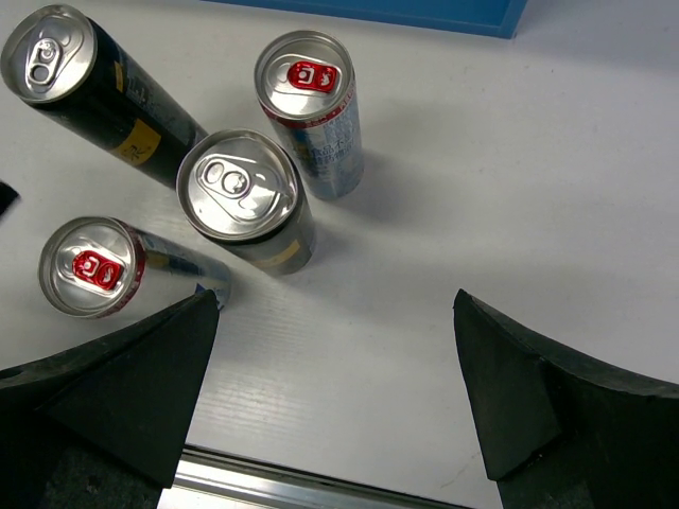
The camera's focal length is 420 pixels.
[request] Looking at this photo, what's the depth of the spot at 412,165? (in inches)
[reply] Approximately 13.2 in.
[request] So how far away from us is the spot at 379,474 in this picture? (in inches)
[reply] About 11.8 in.
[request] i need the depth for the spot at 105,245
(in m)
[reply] The depth is 0.206 m.
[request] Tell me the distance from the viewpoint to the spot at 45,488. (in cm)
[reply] It's roughly 7.1 cm from the lens.
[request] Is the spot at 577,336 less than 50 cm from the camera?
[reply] Yes
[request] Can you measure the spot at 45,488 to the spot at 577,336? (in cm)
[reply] Roughly 32.0 cm.
